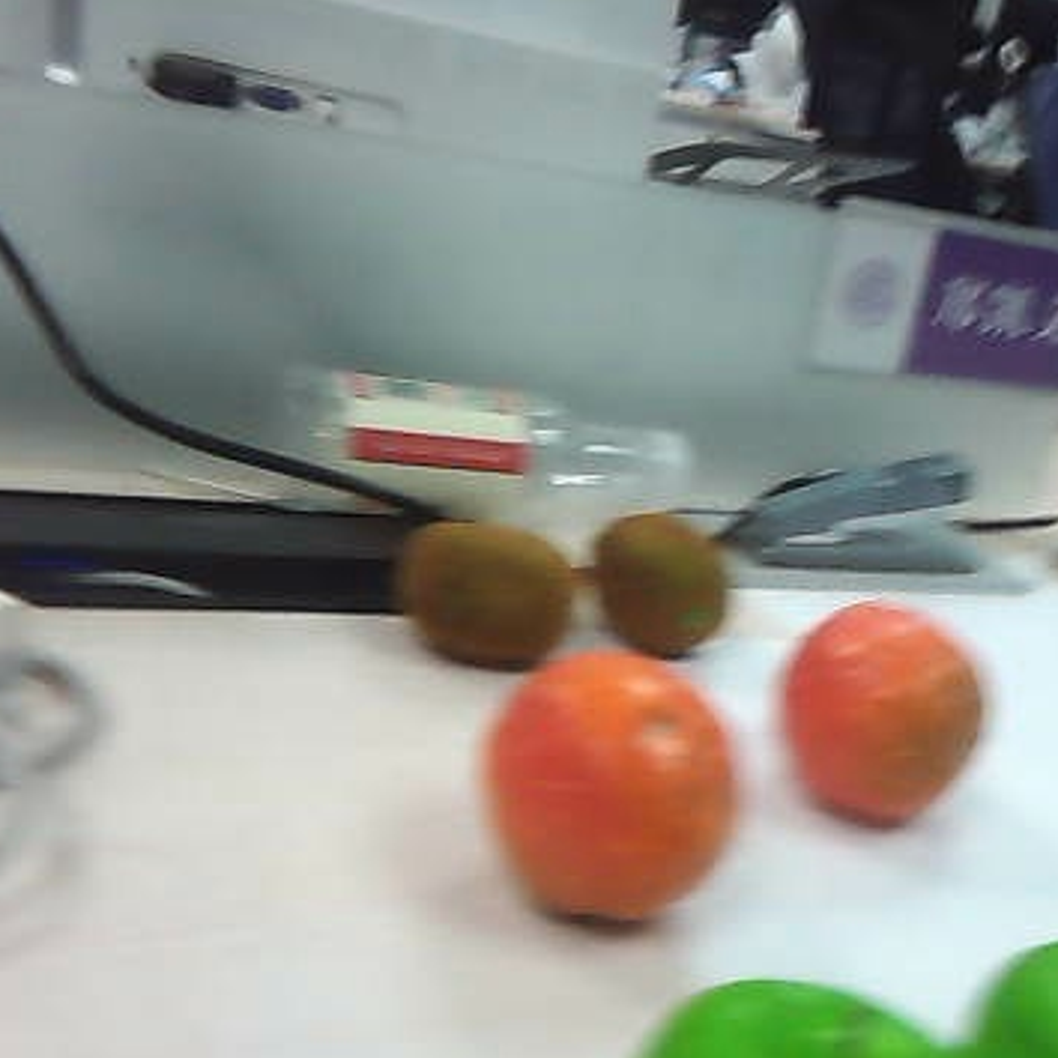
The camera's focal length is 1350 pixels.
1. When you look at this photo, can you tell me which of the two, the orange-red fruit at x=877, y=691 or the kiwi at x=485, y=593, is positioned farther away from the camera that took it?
the kiwi
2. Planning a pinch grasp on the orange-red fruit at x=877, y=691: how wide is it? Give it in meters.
0.071 m
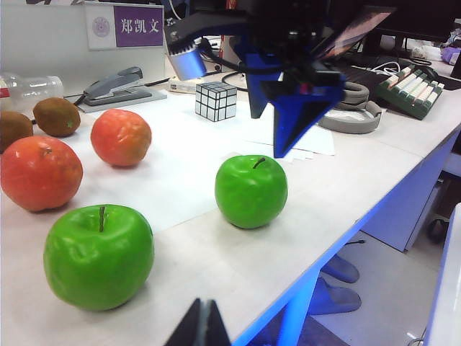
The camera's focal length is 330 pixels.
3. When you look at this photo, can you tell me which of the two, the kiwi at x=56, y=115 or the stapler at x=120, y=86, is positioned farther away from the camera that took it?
the stapler
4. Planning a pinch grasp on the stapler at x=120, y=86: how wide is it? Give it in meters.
0.051 m
